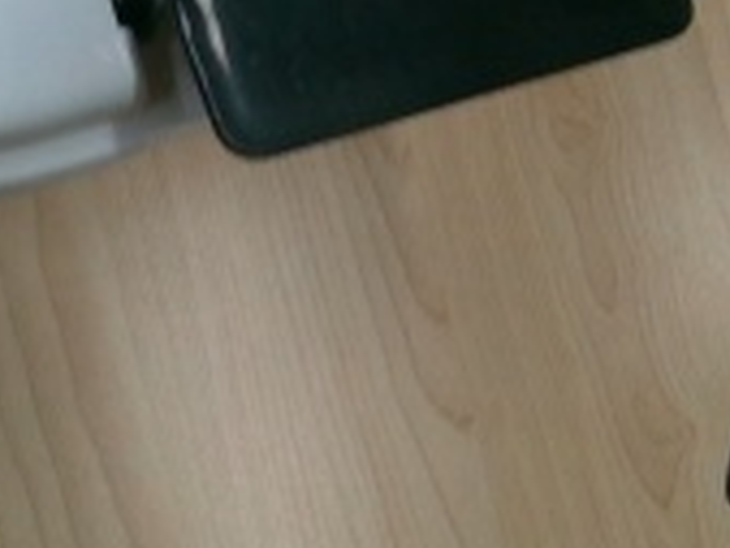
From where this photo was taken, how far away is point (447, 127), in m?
Its depth is about 0.30 metres.

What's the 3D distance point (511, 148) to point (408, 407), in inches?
3 inches

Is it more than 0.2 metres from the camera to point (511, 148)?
yes

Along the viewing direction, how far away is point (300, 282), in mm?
It's about 278 millimetres away.

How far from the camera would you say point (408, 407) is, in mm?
The depth is 291 millimetres.

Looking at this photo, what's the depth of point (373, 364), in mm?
287 millimetres from the camera.

